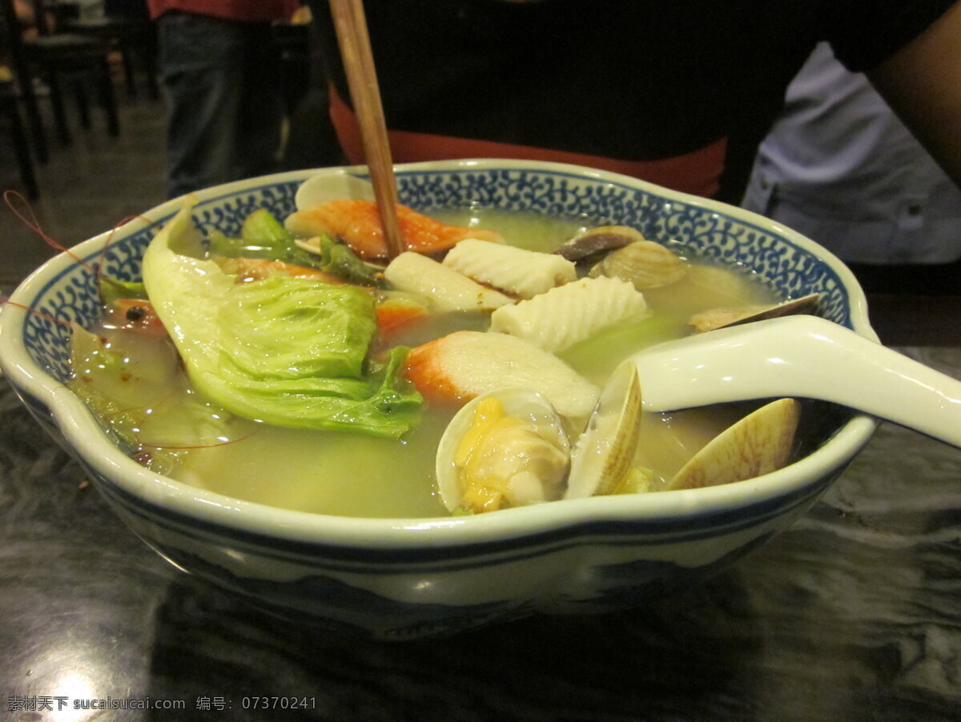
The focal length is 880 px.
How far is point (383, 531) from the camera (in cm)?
15.7
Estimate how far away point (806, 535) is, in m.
0.23
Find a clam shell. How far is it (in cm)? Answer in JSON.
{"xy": [607, 438], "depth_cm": 19.8}
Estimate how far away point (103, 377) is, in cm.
23.6
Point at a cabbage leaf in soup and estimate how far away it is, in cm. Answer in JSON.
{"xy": [275, 342], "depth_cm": 23.9}
